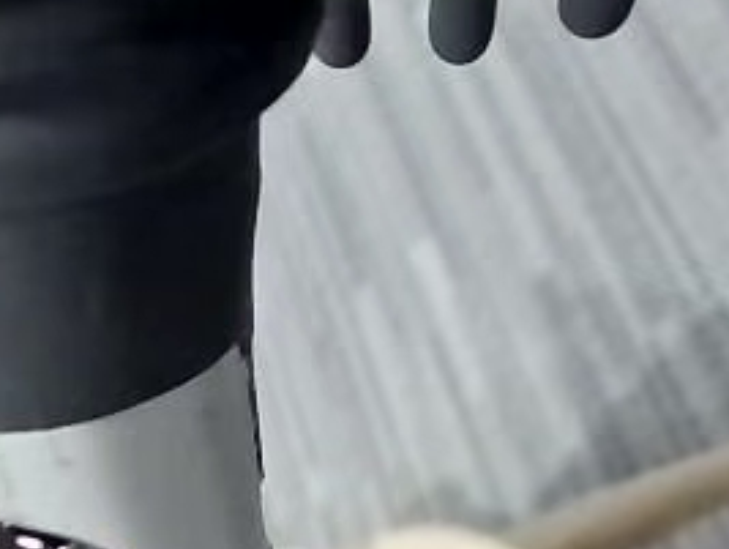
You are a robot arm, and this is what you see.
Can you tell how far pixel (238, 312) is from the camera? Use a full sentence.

The distance between the lens and pixel (238, 312) is 7.2 centimeters.

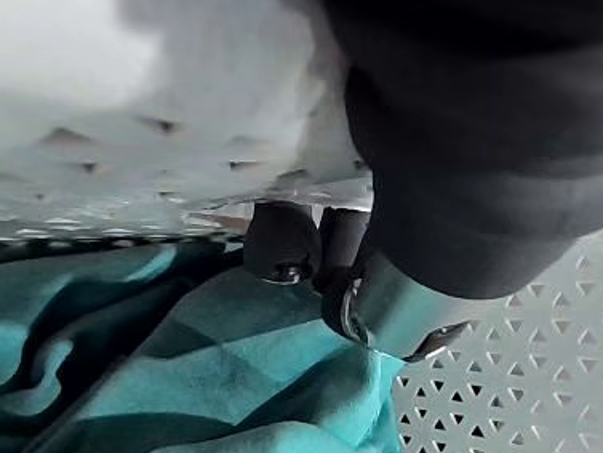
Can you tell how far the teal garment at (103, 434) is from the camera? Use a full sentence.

The distance between the lens and the teal garment at (103, 434) is 13.5 centimeters.

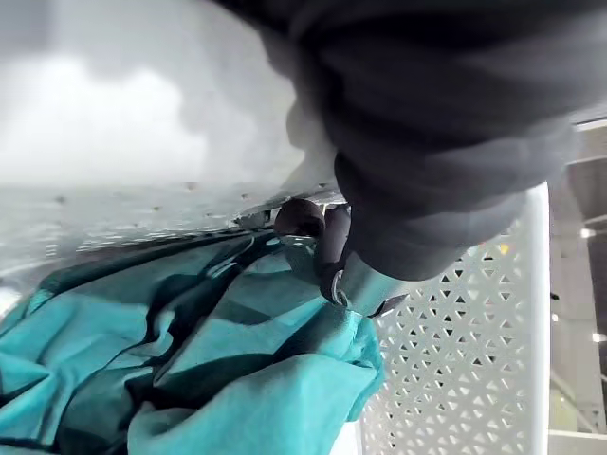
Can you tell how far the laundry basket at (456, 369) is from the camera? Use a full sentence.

The distance between the lens and the laundry basket at (456, 369) is 19.2 centimeters.

